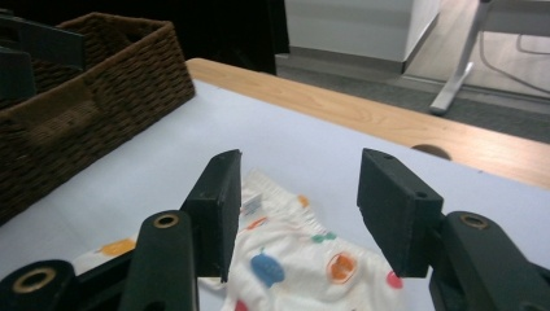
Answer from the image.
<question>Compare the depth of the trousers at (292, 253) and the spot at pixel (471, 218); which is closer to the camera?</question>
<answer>the spot at pixel (471, 218)</answer>
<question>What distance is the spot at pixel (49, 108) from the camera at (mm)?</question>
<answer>approximately 329 millimetres</answer>
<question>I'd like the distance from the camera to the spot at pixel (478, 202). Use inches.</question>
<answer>approximately 10.7 inches</answer>
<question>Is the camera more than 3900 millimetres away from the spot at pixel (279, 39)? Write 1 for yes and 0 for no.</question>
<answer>0</answer>
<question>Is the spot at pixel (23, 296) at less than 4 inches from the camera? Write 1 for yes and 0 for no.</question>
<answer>1</answer>
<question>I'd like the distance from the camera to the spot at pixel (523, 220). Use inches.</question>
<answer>approximately 10.0 inches</answer>
